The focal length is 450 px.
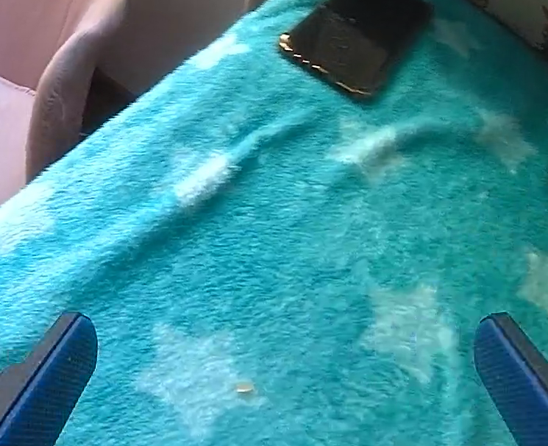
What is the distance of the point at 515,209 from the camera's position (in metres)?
0.27

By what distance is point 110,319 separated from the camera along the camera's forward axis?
208 mm

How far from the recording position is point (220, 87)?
0.28 m

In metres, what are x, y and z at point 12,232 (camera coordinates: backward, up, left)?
(-0.220, -0.008, 0.143)

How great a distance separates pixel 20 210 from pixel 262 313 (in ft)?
0.48

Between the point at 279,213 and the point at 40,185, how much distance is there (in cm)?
14.1

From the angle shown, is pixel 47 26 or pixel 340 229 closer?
pixel 340 229

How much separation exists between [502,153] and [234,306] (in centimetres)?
21.7

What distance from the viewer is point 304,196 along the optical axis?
0.26m

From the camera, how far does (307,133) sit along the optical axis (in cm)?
27.9

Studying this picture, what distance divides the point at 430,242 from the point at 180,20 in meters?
0.73

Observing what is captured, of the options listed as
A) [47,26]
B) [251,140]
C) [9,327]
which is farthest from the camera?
[47,26]

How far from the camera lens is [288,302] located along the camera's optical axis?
22.8cm

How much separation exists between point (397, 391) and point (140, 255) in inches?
5.81

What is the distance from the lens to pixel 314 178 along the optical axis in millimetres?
264

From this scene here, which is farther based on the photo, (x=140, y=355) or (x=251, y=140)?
(x=251, y=140)

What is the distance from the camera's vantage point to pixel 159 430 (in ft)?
0.62

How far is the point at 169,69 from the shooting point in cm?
94.1

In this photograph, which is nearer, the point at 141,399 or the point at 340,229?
the point at 141,399

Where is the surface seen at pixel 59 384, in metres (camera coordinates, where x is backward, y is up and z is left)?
(-0.090, -0.037, 0.048)

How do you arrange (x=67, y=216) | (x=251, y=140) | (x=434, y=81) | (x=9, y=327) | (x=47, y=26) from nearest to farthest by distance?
(x=9, y=327)
(x=67, y=216)
(x=251, y=140)
(x=434, y=81)
(x=47, y=26)

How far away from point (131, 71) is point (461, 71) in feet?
2.96

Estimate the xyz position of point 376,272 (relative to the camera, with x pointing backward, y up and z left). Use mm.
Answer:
(-242, -28, -56)
